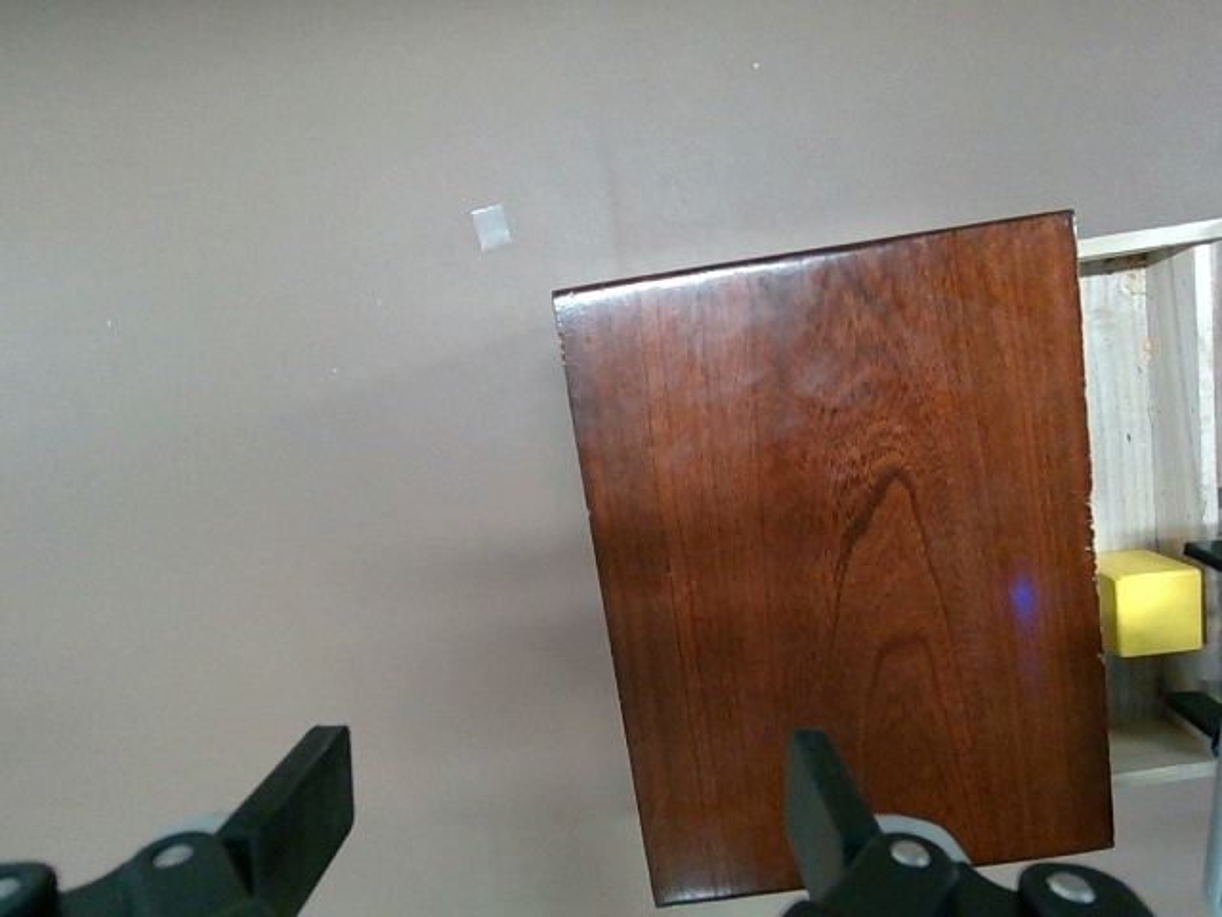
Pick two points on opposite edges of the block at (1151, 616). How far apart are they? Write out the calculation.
Real size ≈ 6.1 cm
Endpoints: (1147, 550), (1154, 653)
Size in the image = sqrt((1154 - 1147)^2 + (653 - 550)^2) = 103 px
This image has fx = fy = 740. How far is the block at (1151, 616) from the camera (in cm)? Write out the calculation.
Distance = focal length * real size / size in the image = 740 * 6.1 / 103 = 43.8 cm
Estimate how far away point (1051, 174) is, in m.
0.545
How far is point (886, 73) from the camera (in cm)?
53.7
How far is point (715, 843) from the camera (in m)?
0.406
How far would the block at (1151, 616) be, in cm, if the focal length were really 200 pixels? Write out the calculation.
Distance = focal length * real size / size in the image = 200 * 6.1 / 103 = 11.8 cm
